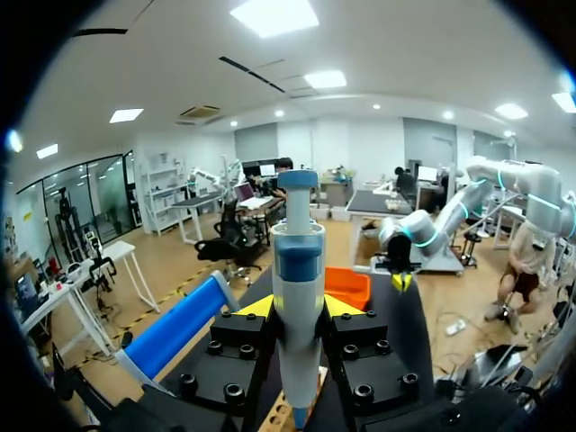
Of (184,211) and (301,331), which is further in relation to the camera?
(184,211)

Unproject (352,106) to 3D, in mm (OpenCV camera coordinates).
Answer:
(1273, -2776, 3714)

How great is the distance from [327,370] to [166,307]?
1918mm

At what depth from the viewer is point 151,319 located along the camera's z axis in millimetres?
1320

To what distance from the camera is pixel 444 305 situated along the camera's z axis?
135.1cm

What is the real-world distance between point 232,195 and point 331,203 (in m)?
2.080

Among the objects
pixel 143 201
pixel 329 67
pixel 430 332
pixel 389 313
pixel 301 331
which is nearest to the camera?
pixel 301 331

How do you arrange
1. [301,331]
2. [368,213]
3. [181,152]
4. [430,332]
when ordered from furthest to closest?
[181,152] > [368,213] > [430,332] > [301,331]

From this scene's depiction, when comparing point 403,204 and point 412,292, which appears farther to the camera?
point 403,204

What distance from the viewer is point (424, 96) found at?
8.089ft

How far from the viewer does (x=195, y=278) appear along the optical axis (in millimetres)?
2093

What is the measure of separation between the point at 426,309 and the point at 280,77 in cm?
354.4

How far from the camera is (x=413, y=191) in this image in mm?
4090

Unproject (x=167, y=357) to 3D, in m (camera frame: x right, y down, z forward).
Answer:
(-0.227, 0.231, 0.215)

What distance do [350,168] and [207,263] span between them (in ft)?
14.070

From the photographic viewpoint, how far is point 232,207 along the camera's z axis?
1.765 meters

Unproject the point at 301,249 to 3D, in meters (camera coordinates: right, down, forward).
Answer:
(0.002, 0.010, 0.081)

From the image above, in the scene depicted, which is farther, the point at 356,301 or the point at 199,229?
the point at 199,229

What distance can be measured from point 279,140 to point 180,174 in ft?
10.086

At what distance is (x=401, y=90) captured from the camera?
2485mm

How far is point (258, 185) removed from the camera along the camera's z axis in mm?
5278

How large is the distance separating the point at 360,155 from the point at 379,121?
1.134 metres

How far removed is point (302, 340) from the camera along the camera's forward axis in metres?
0.087
